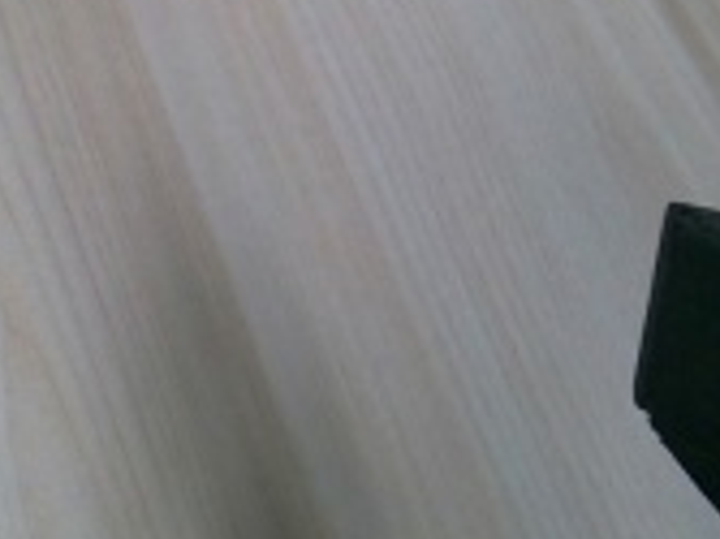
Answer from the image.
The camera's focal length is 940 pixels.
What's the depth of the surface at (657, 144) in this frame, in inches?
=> 7.3
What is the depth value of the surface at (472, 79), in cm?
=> 18.2
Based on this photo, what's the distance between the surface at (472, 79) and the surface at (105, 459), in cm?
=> 9.7
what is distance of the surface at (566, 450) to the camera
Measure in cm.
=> 17.5
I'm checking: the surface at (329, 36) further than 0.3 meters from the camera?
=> no
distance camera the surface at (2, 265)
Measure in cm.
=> 16.2
